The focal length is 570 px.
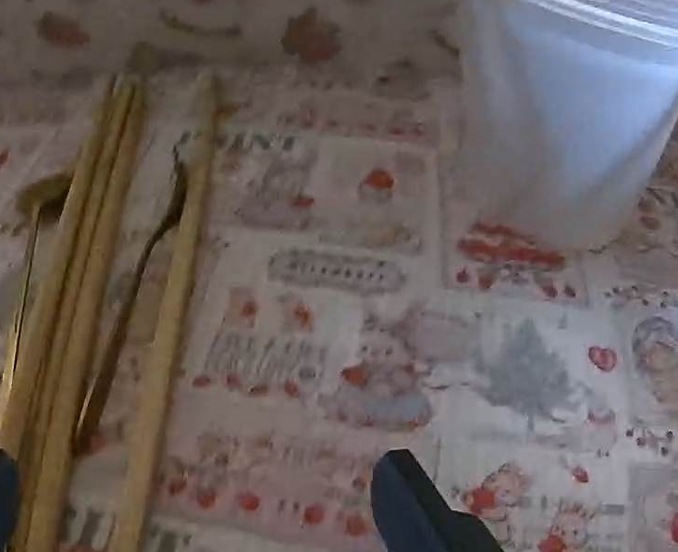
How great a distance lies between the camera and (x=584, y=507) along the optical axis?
0.452 ft

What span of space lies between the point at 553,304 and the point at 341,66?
16.5 centimetres

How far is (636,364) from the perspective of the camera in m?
0.168

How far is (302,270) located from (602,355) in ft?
0.342

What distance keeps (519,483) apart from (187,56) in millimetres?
249

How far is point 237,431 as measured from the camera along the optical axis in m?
0.150

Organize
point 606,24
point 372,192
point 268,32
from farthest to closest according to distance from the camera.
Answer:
point 268,32 > point 372,192 > point 606,24

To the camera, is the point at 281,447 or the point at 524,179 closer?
the point at 281,447

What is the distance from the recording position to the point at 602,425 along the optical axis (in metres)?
0.154

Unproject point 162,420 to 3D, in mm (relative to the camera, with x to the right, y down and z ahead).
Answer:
(-48, 41, 149)

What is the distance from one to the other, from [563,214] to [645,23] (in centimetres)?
7.8

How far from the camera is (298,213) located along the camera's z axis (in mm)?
207

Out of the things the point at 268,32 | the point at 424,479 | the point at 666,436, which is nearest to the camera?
the point at 424,479

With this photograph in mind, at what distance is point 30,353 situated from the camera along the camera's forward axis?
15.3 centimetres

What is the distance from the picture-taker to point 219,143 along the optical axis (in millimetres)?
237

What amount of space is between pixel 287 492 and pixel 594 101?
0.140 metres

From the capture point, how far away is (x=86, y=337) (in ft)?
0.536

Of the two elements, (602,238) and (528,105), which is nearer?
(528,105)

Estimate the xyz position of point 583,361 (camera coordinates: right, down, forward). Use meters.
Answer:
(0.079, 0.025, 0.169)

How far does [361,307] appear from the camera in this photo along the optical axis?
7.08 inches

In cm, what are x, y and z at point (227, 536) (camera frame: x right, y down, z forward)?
(-2.6, 6.5, 13.0)

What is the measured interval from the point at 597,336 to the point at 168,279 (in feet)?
0.476

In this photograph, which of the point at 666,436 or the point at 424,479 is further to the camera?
the point at 666,436
